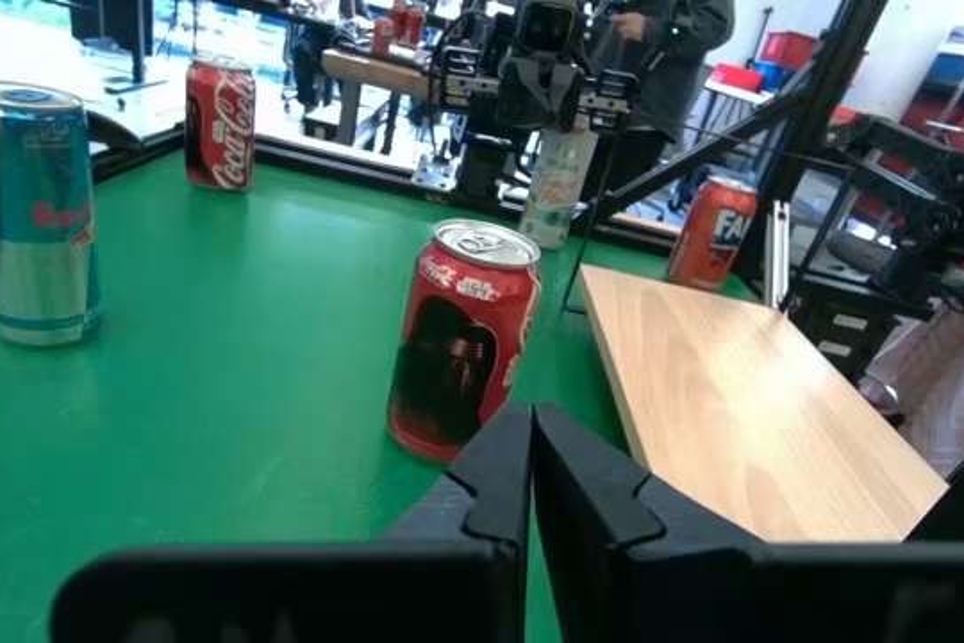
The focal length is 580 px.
What's the forward offset of the blue-and-silver can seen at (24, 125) from the fingertips along the tool axis (millimeters)? Roughly is fine. Format: JSON
=> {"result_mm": 203}
Which side of the fingers is the blue-and-silver can on, and how far over (millimeters)? Roughly is fine. Format: JSON Count left as positive.
=> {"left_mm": 234}
The blue-and-silver can - up or down from the gripper axis in the wrist image? Format: JSON
=> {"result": "up"}
